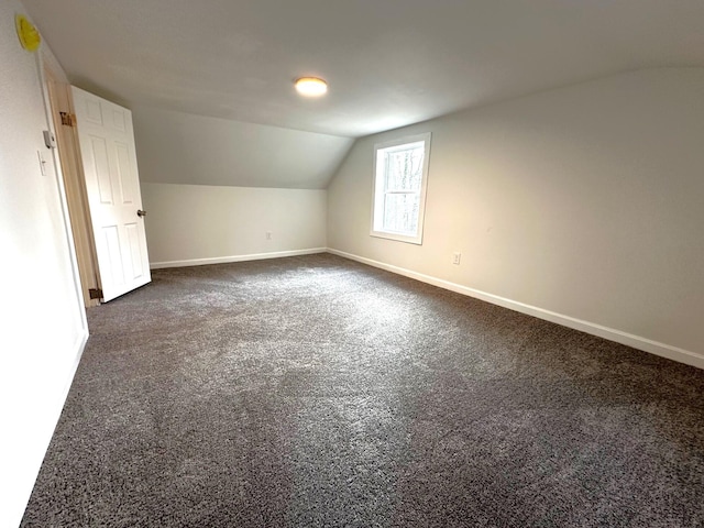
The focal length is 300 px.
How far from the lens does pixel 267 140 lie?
13.4 ft

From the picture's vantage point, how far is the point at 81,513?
1.00 meters

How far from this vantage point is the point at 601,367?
1.99 meters

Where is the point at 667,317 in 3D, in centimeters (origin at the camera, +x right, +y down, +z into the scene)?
(224, 38, 211)

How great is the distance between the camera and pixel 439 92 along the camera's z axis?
104 inches

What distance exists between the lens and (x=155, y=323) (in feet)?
8.18

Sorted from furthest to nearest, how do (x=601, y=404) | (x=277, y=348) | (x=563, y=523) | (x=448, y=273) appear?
(x=448, y=273) → (x=277, y=348) → (x=601, y=404) → (x=563, y=523)

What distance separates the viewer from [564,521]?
1.02 m

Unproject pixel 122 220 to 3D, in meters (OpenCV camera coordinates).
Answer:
(-2.42, -0.46, 3.13)

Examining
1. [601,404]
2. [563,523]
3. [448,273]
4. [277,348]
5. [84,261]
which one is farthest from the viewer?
[448,273]

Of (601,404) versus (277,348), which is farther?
(277,348)

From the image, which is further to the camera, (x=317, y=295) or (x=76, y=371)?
(x=317, y=295)

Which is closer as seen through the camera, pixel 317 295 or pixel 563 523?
pixel 563 523

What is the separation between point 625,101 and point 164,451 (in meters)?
3.53

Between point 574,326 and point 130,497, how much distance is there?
3.11 m

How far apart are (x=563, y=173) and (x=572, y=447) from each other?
2.15 m

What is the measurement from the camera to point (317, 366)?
1923mm

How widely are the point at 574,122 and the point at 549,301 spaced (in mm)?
1527

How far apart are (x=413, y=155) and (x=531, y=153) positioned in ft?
5.50

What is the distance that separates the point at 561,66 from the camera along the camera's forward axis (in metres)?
2.06

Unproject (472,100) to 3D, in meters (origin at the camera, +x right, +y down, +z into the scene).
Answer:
(1.15, -1.56, 2.83)

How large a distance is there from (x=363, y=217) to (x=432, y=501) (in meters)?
4.05

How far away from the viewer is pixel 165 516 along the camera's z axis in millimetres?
1002
